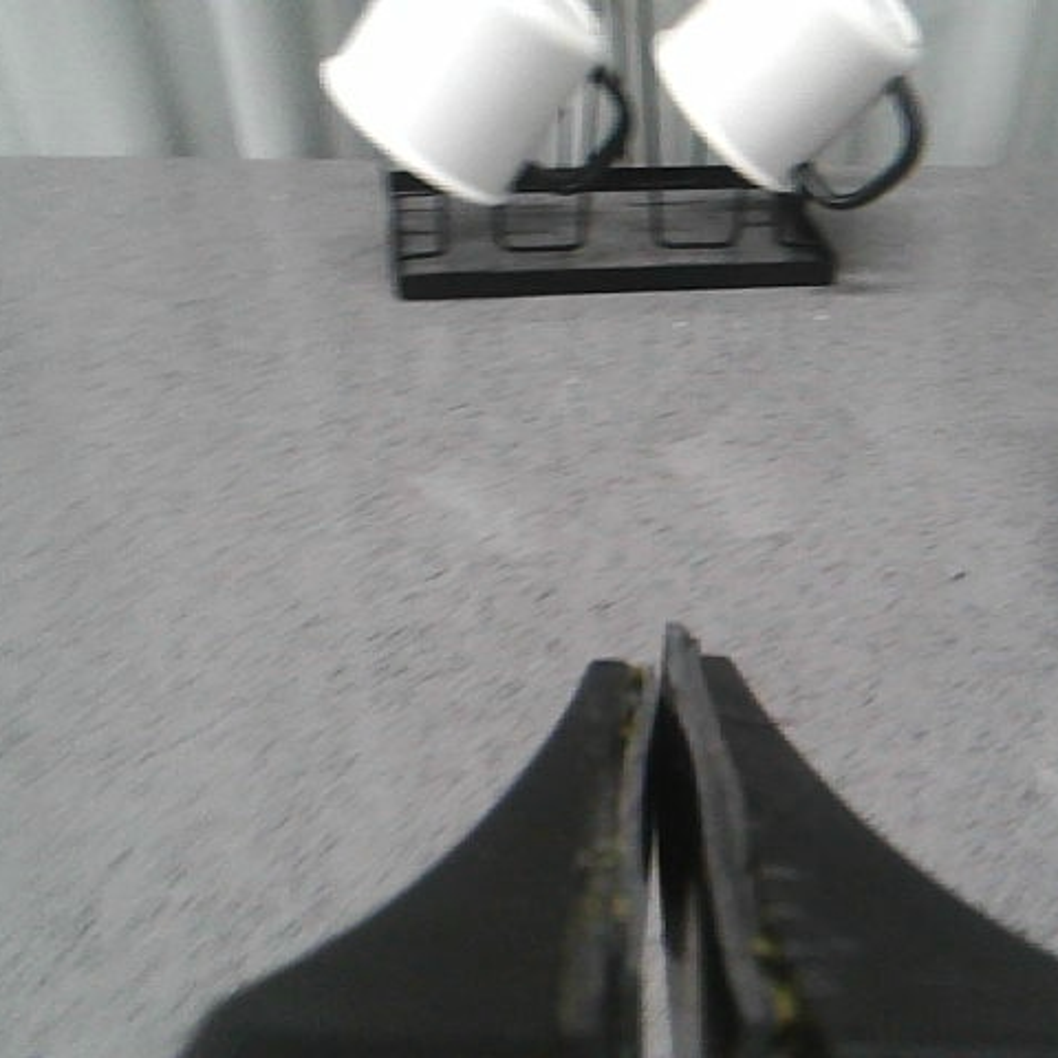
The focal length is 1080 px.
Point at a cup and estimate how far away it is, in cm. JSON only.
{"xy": [770, 78], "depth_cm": 46.5}
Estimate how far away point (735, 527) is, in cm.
40.2
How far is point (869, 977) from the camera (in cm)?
6.1
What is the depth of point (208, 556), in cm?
37.6
